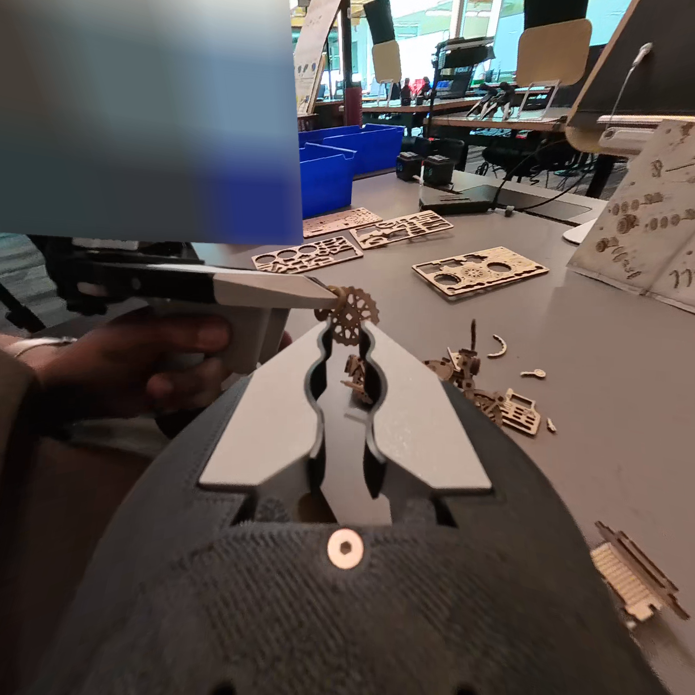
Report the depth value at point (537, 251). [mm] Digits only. 450
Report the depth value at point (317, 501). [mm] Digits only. 199
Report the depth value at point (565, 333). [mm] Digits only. 308
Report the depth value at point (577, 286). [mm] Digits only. 372
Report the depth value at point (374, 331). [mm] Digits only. 121
